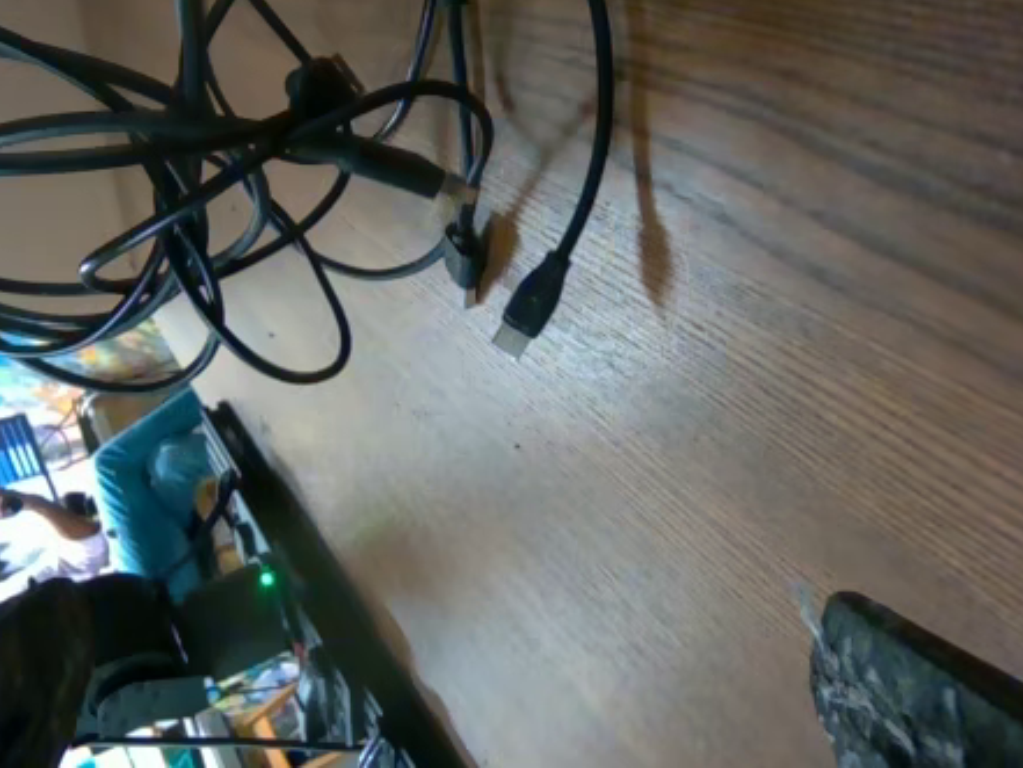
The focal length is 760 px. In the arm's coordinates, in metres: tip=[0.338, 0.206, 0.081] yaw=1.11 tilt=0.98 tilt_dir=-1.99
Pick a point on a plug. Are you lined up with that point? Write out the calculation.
Plug: at (537, 295)
Going straight down, the gripper lands at: (868, 417)
Error right in the image ~ -0.097 m
Error up in the image ~ -0.009 m (measured parallel to the ground, though from here the point appears above the landing spot)
Image right, in the arm's axes = (cos(yaw), sin(yaw)) = (cos(1.11), sin(1.11)) = (0.445, 0.896)
Image up, in the arm's axes = (-sin(yaw), cos(yaw)) = (-0.896, 0.445)
Move = error right * image right + error up * image up = -0.097 * (0.445, 0.896) + (-0.009) * (-0.896, 0.445) = (-0.035, -0.091) m
Target = tip + move = (0.338, 0.206) + (-0.035, -0.091) = (0.303, 0.115) m
Distance to move = sqrt((-0.035)**2 + (-0.091)**2) = 0.097 m
Lined up (within 0.02 m)? 0.097 >= 0.02, so no
